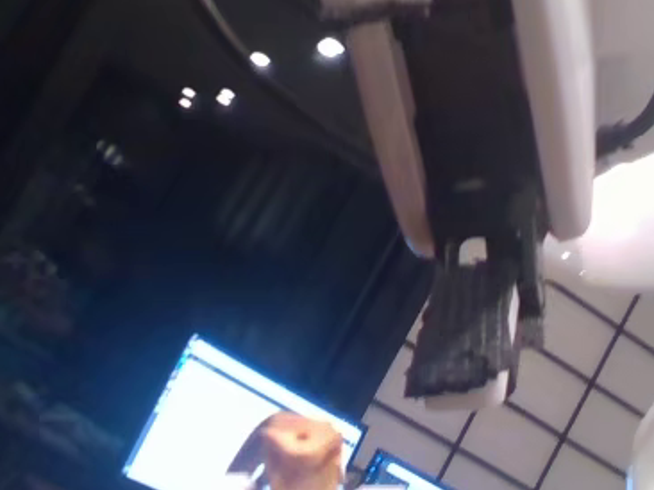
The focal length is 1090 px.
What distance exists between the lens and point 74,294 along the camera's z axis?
2.58 m

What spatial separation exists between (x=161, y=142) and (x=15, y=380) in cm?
66.1

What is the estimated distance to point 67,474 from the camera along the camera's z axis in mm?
2551

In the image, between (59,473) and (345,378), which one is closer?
(59,473)

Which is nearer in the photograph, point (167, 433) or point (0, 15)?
point (167, 433)

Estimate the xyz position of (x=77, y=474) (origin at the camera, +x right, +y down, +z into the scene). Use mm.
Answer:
(-584, 538, 2556)

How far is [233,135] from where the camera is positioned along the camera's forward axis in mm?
2727

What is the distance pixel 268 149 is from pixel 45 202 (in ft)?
1.86

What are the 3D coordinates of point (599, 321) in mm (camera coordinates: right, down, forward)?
(738, 206, 2957)

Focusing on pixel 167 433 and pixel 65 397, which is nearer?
pixel 167 433

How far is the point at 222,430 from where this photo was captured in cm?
220.2

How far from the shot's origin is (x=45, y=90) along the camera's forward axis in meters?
2.56

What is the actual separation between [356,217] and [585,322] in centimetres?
68.7

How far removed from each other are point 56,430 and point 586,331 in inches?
55.38

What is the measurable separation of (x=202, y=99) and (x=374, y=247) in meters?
0.59

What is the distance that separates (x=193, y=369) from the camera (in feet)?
7.20

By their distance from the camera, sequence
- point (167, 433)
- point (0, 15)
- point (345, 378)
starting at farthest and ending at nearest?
point (345, 378), point (0, 15), point (167, 433)

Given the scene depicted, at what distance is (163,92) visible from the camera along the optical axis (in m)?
2.66

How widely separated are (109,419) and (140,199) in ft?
1.75

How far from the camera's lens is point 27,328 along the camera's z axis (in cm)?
254.5

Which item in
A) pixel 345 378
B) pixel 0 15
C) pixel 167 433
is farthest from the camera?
pixel 345 378

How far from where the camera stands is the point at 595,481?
2.96m

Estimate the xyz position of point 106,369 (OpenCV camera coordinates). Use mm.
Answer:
(-527, 297, 2603)
